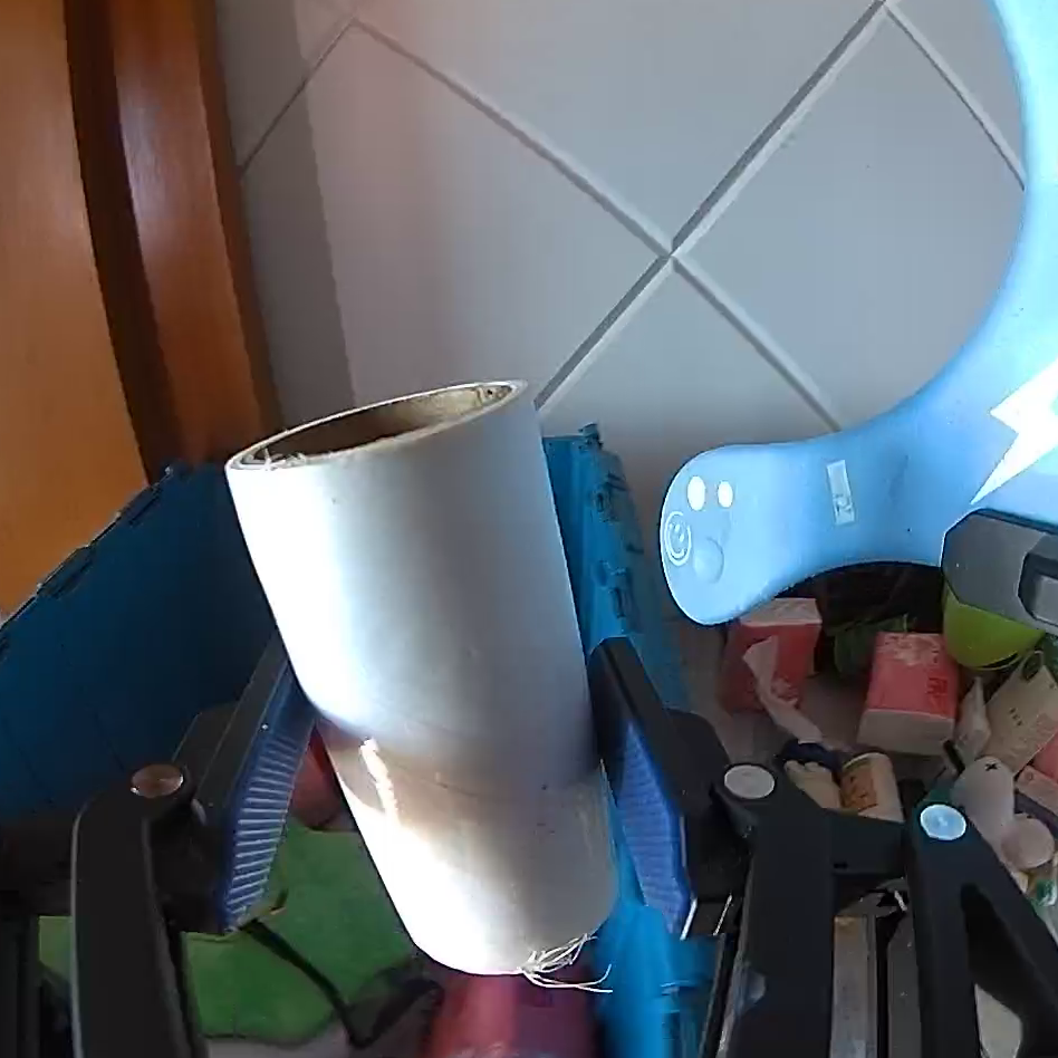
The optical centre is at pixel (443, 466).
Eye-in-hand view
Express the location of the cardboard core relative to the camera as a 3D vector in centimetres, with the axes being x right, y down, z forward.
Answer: (-0.3, 2.5, 8.6)
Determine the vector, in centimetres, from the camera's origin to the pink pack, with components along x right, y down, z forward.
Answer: (2.2, 21.9, 19.4)
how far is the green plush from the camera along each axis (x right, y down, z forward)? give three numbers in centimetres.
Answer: (-8.8, 23.5, 23.7)
